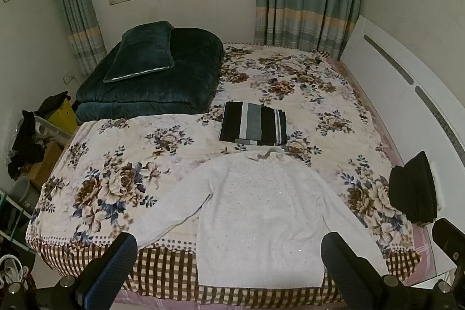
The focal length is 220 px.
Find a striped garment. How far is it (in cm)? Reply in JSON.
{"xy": [248, 122], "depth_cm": 98.3}
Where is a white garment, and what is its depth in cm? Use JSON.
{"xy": [266, 214], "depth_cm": 75.1}
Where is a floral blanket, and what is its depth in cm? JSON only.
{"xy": [115, 170], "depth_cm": 87.4}
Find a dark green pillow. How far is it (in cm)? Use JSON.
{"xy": [143, 52], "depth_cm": 106.6}
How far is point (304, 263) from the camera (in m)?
0.637
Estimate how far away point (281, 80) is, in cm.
125.3
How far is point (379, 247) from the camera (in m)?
0.658
